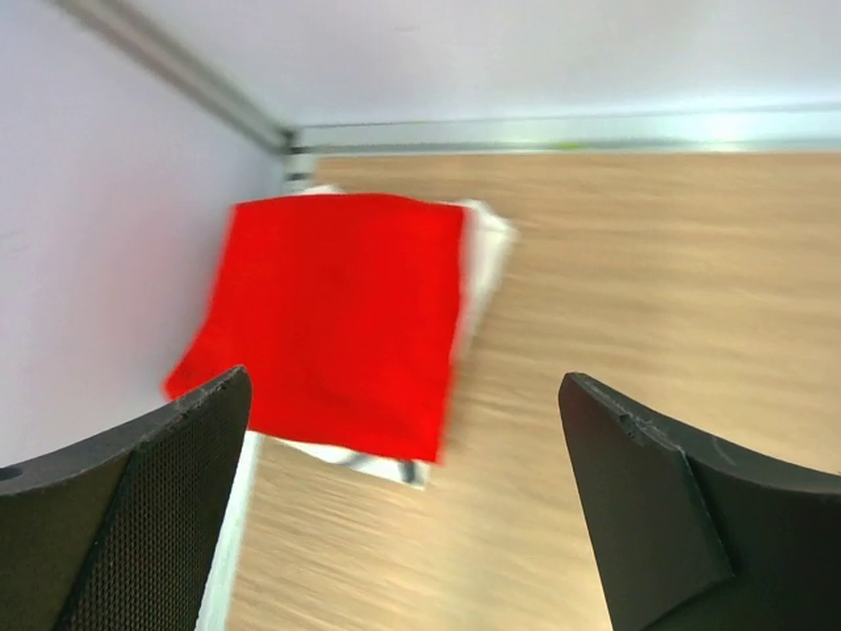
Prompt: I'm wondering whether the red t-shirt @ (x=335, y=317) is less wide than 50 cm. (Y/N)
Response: Y.

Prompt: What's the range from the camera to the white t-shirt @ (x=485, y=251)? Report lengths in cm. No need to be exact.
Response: 42

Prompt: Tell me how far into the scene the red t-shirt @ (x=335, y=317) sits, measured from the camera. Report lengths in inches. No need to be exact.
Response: 17

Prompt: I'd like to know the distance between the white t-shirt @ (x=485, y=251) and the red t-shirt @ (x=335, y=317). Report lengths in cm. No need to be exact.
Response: 13

